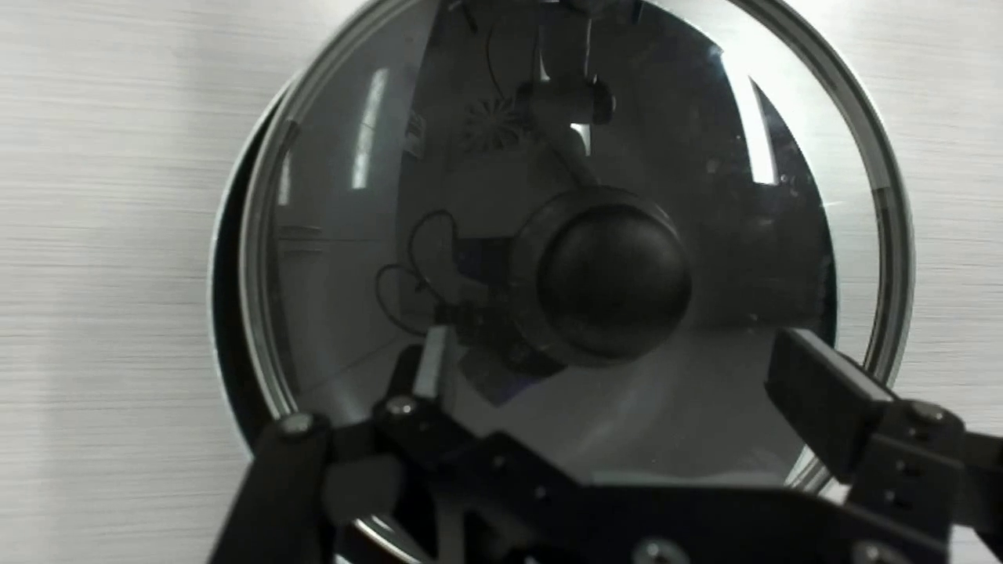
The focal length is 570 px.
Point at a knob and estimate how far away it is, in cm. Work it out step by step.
Location: (614, 283)
Endpoints: (563, 334), (666, 231)
Size in the image = sqrt((666 - 563)^2 + (334 - 231)^2) = 146 px
Real size: about 4.6 cm
Distance = focal length * real size / size in the image = 570 * 4.6 / 146 = 18.0 cm
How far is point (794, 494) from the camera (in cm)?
9.6
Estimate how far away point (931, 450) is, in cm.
10.1
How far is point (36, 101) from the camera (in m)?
0.289
